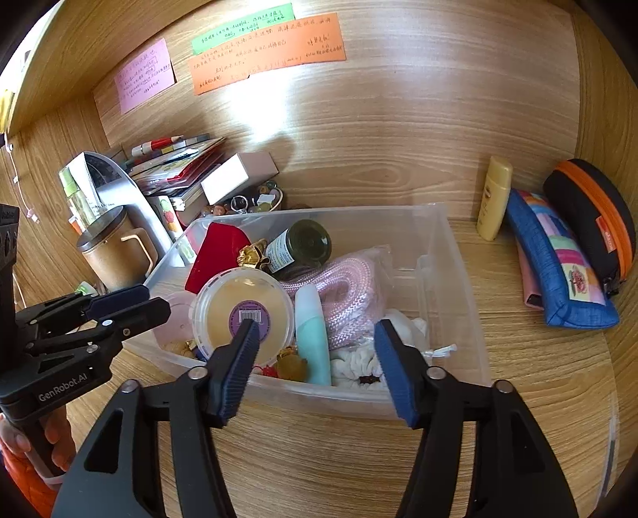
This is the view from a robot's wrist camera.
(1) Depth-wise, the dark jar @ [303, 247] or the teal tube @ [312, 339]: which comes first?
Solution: The teal tube
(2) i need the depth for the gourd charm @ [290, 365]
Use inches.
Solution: 5.2 in
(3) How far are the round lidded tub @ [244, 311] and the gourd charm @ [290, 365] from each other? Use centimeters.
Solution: 4.3 cm
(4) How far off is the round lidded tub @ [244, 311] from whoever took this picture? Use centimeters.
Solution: 14.5 cm
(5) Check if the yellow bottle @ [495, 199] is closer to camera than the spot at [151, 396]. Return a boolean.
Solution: False
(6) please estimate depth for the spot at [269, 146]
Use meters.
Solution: 0.301 m
